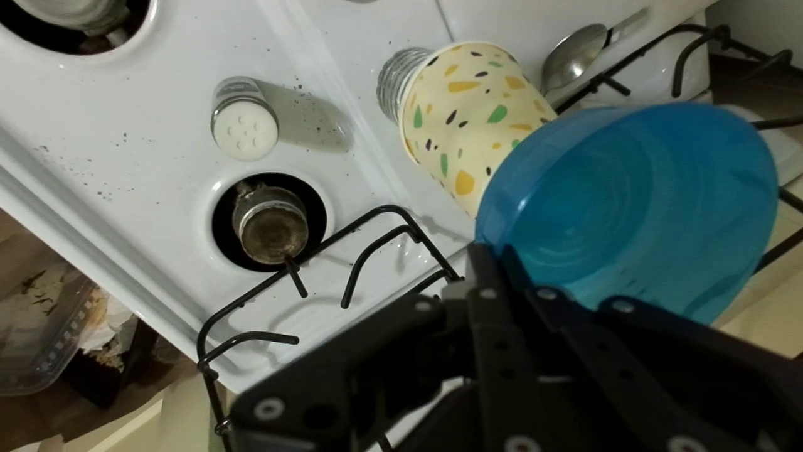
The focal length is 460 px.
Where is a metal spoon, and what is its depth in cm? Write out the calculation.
Pixel: (575, 52)
Edge pixels: (558, 43), (585, 70)
Size in pixels = √((585 − 558)² + (70 − 43)²) = 38 px
True size ≈ 3.3 cm
Distance from the camera = focal length × true size ÷ size in pixels = 460 × 3.3 ÷ 38 = 39.9 cm
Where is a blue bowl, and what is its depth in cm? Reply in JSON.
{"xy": [628, 204], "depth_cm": 19.4}
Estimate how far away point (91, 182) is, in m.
0.355
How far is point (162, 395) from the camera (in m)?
0.672
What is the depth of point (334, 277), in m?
0.470
